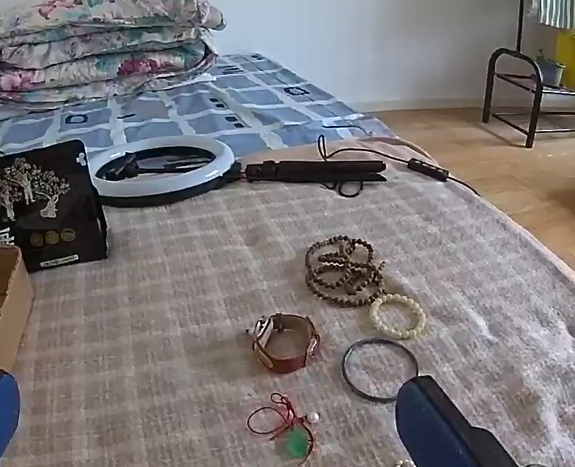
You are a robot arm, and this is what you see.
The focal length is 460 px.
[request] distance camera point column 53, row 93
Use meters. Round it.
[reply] 1.11
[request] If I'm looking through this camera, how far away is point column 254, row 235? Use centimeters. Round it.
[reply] 56
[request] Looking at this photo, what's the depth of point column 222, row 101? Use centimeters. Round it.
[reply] 112
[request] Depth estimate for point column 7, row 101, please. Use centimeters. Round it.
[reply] 106
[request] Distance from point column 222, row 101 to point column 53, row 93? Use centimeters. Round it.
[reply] 48
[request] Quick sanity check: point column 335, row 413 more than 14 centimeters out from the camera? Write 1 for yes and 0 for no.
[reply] 1
